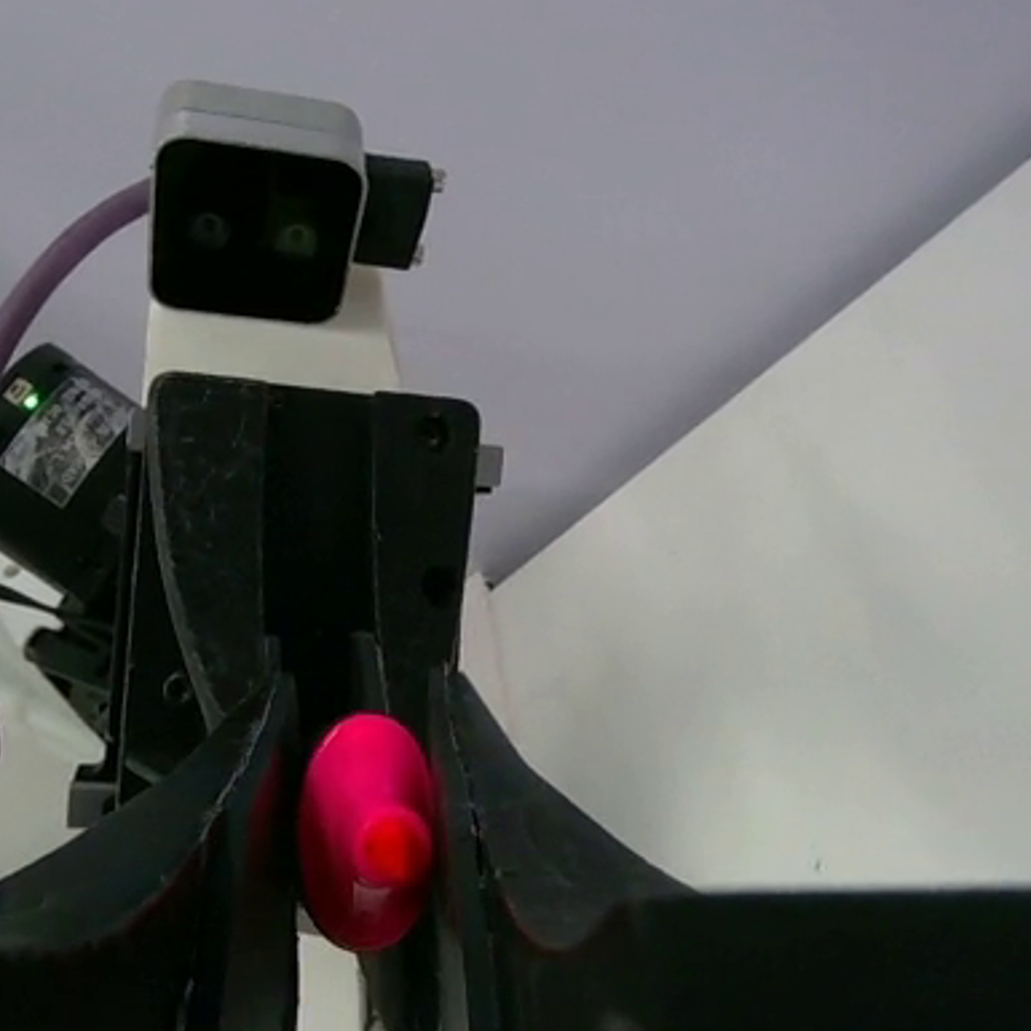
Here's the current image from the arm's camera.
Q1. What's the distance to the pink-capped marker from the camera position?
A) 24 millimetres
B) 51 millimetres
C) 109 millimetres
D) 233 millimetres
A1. C

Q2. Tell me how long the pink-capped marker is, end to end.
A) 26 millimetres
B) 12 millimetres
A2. A

